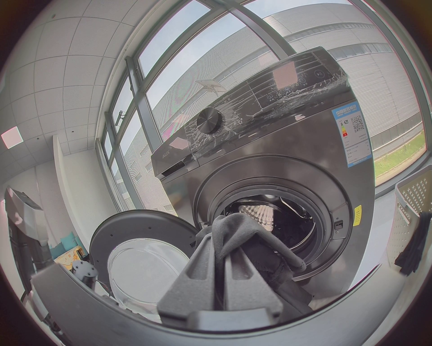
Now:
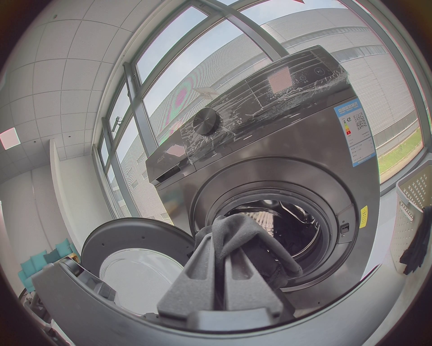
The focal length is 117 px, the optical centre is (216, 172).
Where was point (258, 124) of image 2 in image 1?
[258, 124]
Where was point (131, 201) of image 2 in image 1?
[135, 193]
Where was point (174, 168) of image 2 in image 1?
[179, 163]
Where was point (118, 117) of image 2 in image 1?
[121, 111]
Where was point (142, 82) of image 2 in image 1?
[144, 76]
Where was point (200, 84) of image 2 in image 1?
[203, 77]
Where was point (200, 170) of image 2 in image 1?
[204, 166]
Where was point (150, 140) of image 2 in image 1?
[153, 133]
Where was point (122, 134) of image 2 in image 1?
[125, 127]
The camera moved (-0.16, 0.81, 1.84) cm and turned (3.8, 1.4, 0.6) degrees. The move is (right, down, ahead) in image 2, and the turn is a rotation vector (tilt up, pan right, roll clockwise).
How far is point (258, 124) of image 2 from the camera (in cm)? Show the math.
Same point in image 1: (258, 124)
Lens distortion: small
Corrected for the turn = (258, 124) rotated by (-3.8, -1.4, -0.6) degrees = (253, 133)
Disparity in y = 133 - 124 = 9 px, too small to triangulate
Depth ~ 19.1 cm
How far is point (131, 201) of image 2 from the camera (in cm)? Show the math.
Same point in image 1: (135, 193)
Lens distortion: too large to triangulate
Depth ~ 201.6 cm
